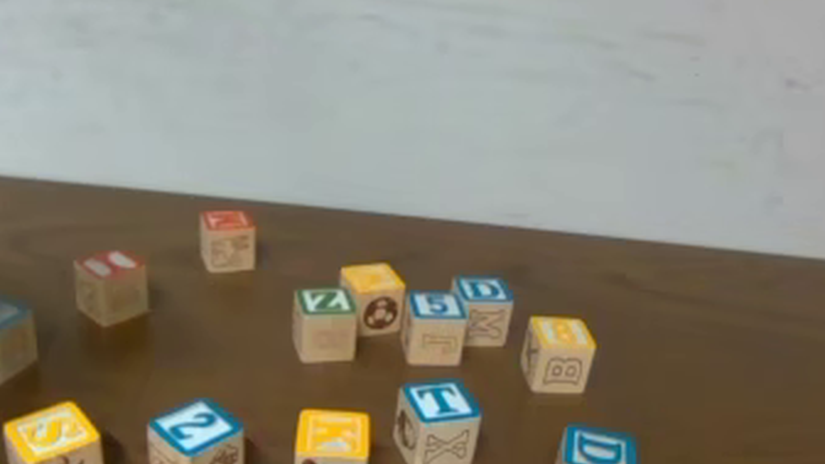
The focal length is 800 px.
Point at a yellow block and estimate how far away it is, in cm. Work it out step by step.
Location: (332, 433)
Opposite edges: (298, 434), (369, 434)
Size in pixels = 369 - 298 = 71 px
Physical size: about 3.0 cm
Depth = focal length * physical size / size in pixels = 800 * 3.0 / 71 = 33.8 cm
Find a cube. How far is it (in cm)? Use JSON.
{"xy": [197, 435], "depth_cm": 32.5}
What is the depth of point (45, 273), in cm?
48.7
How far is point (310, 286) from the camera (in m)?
0.509
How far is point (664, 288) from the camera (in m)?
0.557
